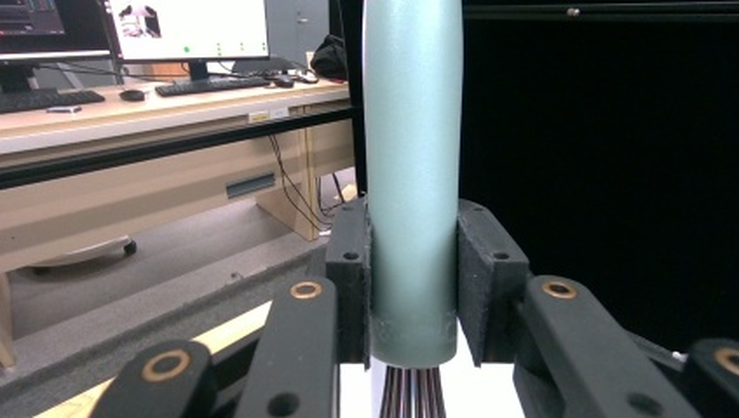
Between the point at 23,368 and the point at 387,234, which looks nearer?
the point at 387,234

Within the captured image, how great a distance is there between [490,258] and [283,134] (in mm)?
1577

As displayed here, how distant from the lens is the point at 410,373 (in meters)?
0.095

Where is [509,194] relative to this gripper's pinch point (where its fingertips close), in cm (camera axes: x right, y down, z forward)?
(40.0, -5.2, 99.4)

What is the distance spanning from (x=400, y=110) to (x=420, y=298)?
0.046 metres

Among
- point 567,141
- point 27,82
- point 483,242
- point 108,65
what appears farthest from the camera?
point 108,65

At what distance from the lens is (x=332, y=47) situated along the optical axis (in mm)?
1784

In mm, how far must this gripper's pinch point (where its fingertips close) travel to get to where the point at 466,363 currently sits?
418

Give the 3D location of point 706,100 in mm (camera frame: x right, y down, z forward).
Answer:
(672, -218, 750)

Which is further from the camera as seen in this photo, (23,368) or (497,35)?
(23,368)

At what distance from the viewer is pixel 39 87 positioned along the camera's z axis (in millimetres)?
1533

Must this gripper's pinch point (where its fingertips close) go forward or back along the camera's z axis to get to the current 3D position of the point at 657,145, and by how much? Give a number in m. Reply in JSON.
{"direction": "forward", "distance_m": 0.708}

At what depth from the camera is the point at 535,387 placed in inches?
2.70

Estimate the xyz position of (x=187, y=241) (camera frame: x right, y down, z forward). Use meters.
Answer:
(-0.918, 0.161, 1.897)

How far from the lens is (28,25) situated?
1269mm

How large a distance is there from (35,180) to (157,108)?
49.0cm

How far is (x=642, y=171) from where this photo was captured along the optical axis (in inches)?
33.66

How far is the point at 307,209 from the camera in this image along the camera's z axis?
1.799 metres

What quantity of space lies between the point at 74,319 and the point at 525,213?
165.6cm

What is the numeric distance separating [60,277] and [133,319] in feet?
1.693

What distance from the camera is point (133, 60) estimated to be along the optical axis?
57.68 inches

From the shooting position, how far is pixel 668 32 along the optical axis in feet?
2.506

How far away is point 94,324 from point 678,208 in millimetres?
1859

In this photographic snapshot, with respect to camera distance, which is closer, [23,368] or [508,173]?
[508,173]

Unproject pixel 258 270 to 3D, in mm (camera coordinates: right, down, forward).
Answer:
(-497, 275, 1692)

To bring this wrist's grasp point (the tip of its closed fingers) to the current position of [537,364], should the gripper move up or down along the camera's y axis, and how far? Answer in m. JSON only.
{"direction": "down", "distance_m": 0.021}

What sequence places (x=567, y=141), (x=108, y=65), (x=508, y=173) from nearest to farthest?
(x=567, y=141)
(x=508, y=173)
(x=108, y=65)
